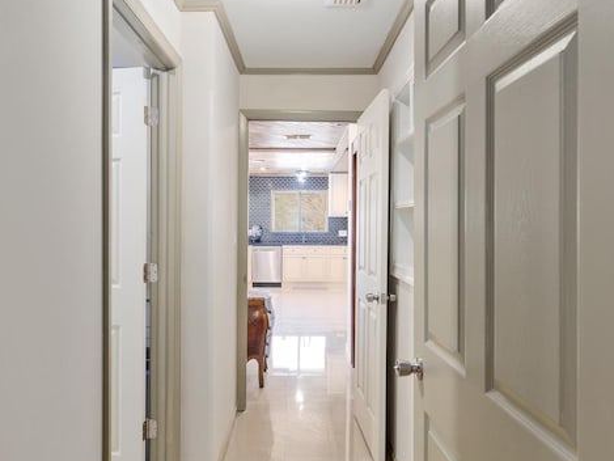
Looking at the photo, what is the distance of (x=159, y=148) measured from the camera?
2266mm

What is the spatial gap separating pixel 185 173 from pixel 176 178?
9cm

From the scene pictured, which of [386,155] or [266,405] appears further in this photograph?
[266,405]

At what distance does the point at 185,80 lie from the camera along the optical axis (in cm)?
236

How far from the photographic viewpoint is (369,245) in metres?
2.92

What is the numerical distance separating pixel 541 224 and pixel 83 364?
44.5 inches

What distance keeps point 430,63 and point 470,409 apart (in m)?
0.84

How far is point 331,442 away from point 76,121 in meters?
2.53

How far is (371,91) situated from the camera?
3.39 meters

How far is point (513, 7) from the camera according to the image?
798 millimetres

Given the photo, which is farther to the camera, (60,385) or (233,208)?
(233,208)

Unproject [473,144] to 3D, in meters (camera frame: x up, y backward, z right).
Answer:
(0.17, -0.95, 0.32)

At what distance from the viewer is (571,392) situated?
2.21 feet

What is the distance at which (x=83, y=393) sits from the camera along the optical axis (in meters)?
1.25

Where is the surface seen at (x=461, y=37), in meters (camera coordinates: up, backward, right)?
(0.42, -1.05, 0.33)

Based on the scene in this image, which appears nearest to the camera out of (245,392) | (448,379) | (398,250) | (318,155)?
(448,379)

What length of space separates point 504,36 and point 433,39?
428 millimetres

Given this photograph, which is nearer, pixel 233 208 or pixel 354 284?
pixel 233 208

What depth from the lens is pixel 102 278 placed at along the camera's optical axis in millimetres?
1370

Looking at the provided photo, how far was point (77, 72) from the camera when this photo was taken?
3.94 feet

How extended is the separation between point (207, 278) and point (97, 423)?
110 cm

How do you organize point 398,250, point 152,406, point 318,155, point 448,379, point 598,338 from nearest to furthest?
point 598,338 → point 448,379 → point 152,406 → point 398,250 → point 318,155

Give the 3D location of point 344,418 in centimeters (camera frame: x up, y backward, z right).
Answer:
(-130, -336, 26)
